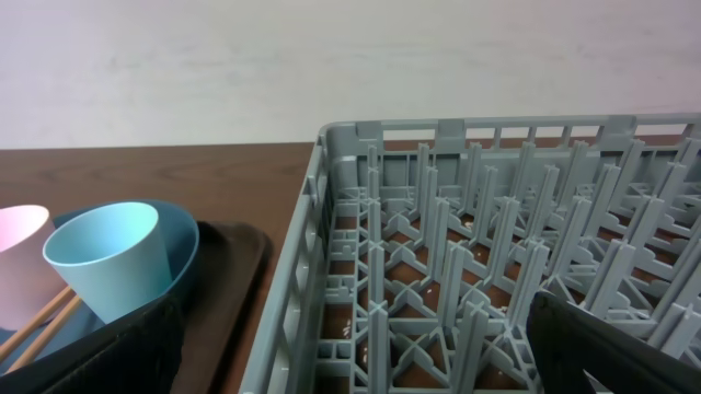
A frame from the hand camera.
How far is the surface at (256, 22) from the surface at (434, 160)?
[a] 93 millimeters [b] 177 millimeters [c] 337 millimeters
[c]
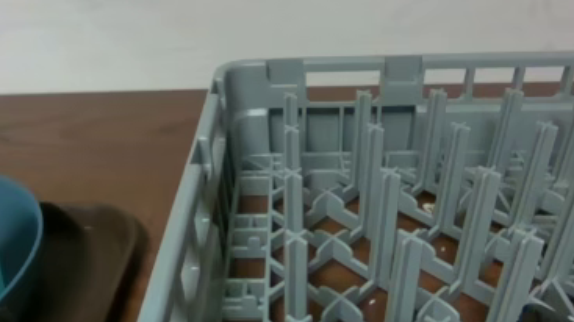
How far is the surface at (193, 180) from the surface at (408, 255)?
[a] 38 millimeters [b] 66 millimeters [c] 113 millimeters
[c]
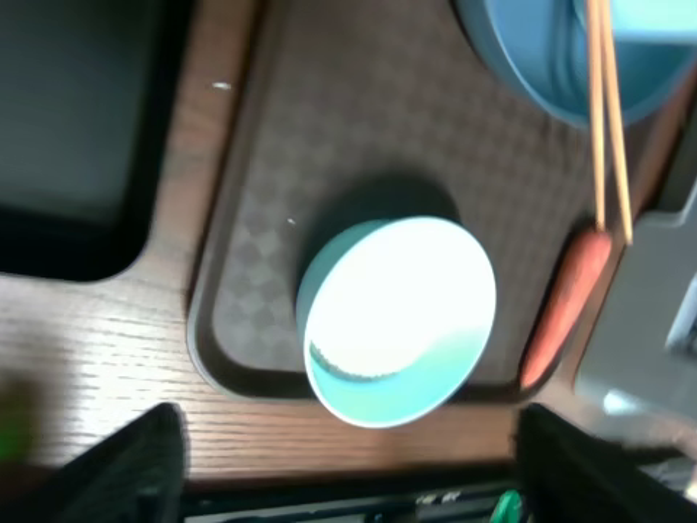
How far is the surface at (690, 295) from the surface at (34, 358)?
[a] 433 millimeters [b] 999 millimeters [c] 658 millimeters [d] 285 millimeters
[a]
